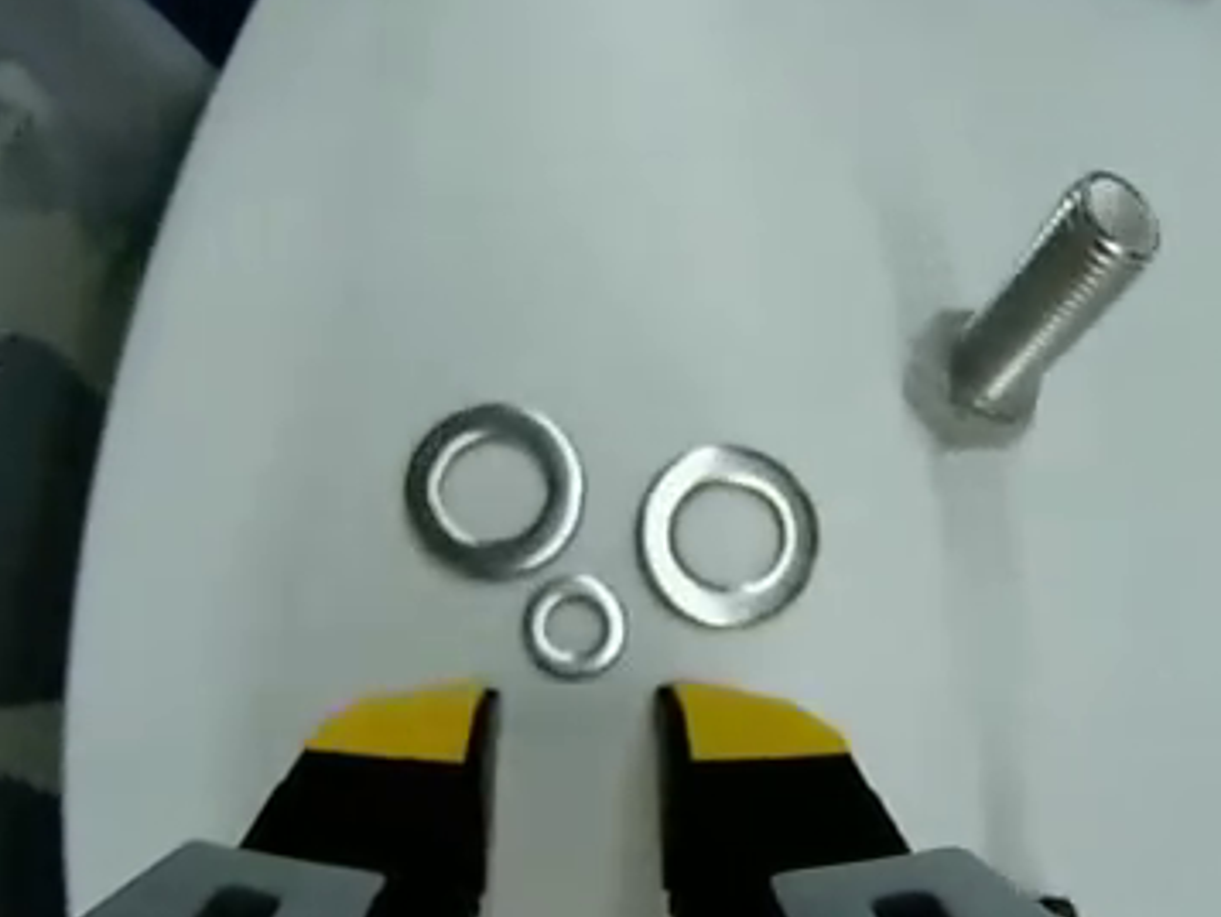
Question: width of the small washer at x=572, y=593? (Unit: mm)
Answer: 18 mm

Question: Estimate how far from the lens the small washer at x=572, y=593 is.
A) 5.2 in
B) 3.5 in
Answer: A)

